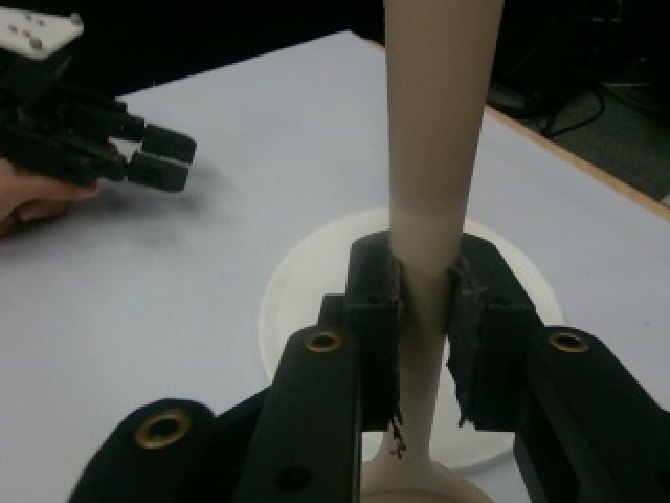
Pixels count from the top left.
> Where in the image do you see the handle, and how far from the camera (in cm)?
(436, 135), 6.9 centimeters
